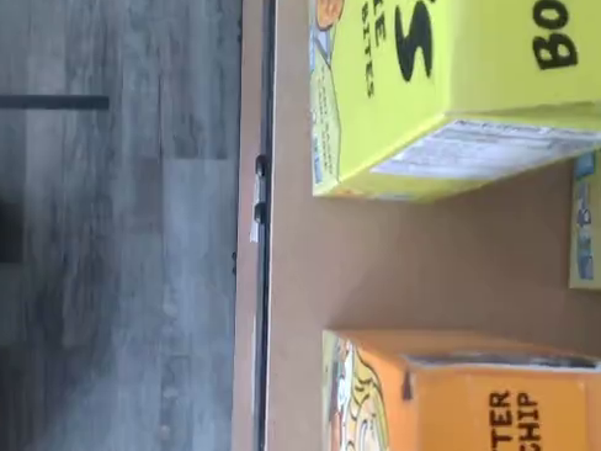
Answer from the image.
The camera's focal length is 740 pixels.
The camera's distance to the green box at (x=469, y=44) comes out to 15.0 cm.
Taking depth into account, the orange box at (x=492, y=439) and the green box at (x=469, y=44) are 7.9 cm apart.
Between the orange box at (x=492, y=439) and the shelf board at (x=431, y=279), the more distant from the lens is the shelf board.
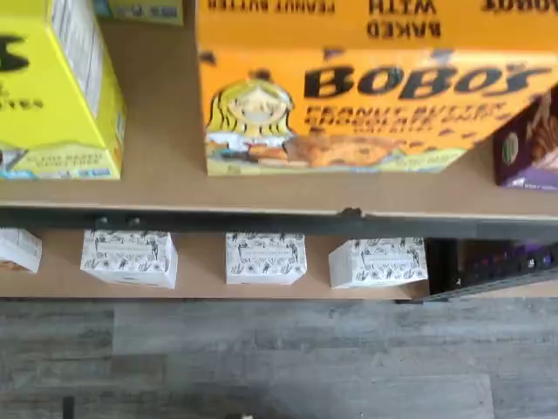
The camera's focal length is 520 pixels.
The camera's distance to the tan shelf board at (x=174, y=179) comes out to 33.4 cm.
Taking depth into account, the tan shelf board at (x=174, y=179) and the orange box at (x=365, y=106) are 14.3 cm apart.
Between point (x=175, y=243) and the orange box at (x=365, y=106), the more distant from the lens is point (x=175, y=243).
